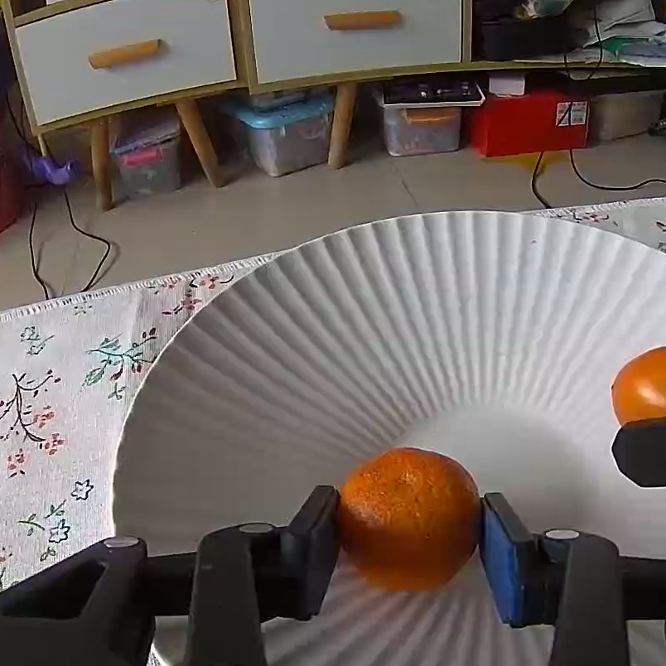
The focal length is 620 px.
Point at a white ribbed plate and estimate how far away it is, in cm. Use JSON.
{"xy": [470, 335], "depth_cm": 22.2}
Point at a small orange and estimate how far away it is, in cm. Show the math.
Pixel: (410, 507)
Edge pixels: (408, 448), (408, 589)
Size in pixels = 589 − 448 = 141 px
Physical size ≈ 3.4 cm
Depth = focal length × physical size ÷ size in pixels = 620 × 3.4 ÷ 141 = 15.0 cm
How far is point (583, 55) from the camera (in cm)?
101.8
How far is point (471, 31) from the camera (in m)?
0.967
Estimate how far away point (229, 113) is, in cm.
102.8
